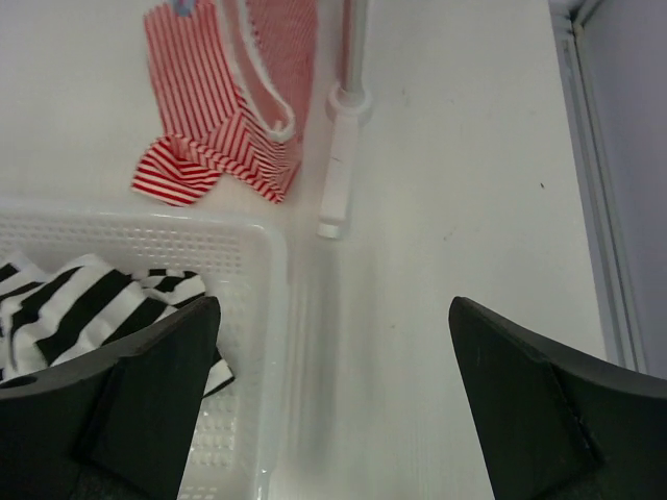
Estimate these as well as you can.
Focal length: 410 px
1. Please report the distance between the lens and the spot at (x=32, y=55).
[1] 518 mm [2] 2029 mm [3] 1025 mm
1
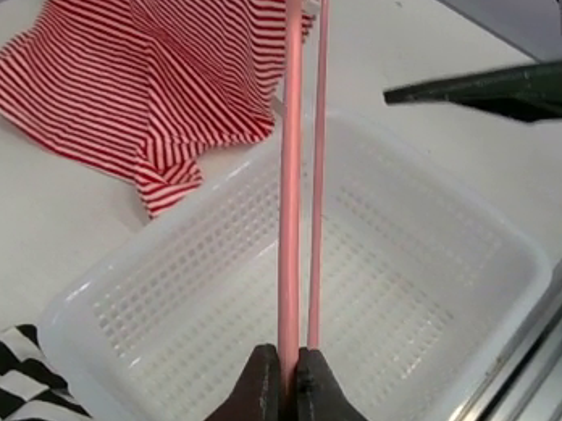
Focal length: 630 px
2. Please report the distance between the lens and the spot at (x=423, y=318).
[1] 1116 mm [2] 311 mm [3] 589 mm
3
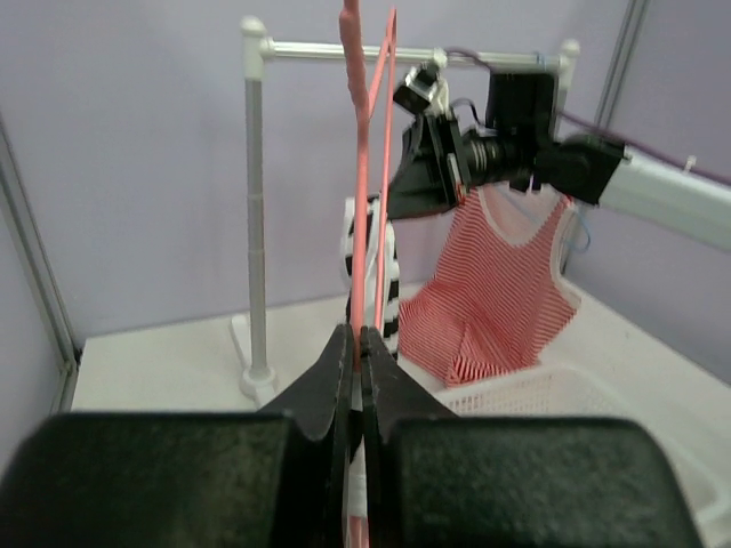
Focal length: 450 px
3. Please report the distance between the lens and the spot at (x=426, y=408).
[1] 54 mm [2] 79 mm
2
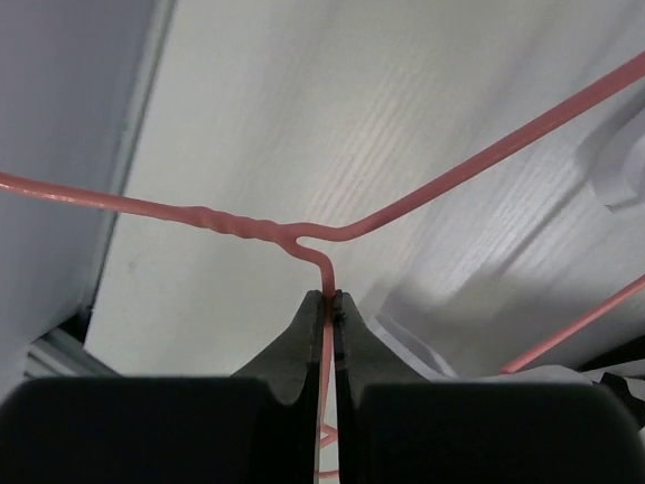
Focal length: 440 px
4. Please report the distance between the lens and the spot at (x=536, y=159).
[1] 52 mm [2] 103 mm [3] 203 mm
3
